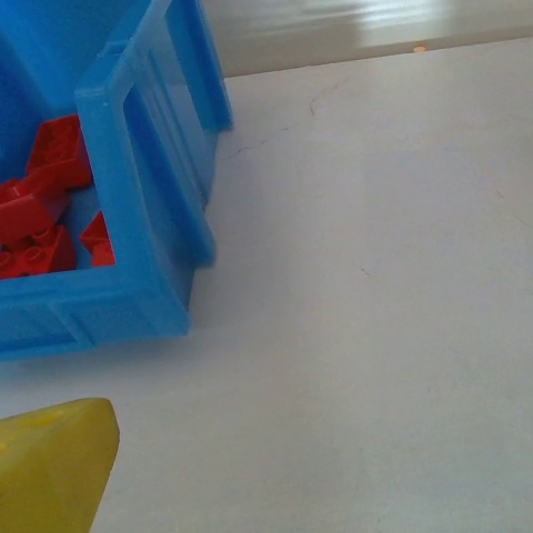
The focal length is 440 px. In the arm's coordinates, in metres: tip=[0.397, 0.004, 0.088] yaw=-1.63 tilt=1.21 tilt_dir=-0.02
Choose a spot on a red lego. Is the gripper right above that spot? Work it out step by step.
Red lego: pixel (58, 154)
Where the gripper would land: (354, 511)
Error right in the image ≈ -0.185 m
Error up in the image ≈ 0.205 m
Image right, in the arm's axes = (cos(yaw), sin(yaw)) = (cos(-1.63), sin(-1.63)) = (-0.059, -0.998)
Image up, in the arm's axes = (-sin(yaw), cos(yaw)) = (0.998, -0.059)
Move = error right × image right + error up × image up = -0.185 × (-0.059, -0.998) + 0.205 × (0.998, -0.059) = (0.216, 0.173) m
Goal = tip + move = (0.397, 0.004) + (0.216, 0.173) = (0.613, 0.177) m
Distance to move = √(0.216² + 0.173²) = 0.277 m
Lined up (within 0.02 m)? 0.277 ≥ 0.02, so no
